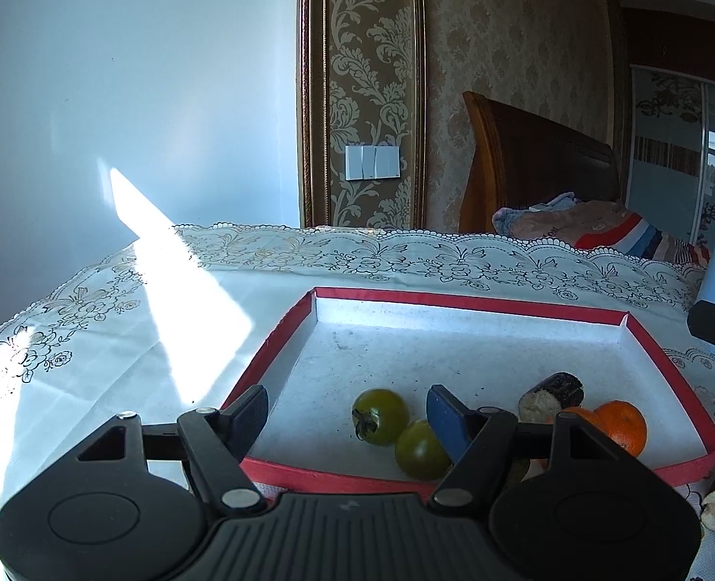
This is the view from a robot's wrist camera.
- What's the camera depth reading for pixel x=404, y=35?
- I'd estimate 0.83 meters.
- what is distance of the red-rimmed shallow box at pixel x=468, y=303 to the camera
- It's roughly 0.31 meters from the lens.
- Check which of pixel x=260, y=22 and pixel x=539, y=214 is farther from the camera.
- Pixel x=539, y=214 is more distant.
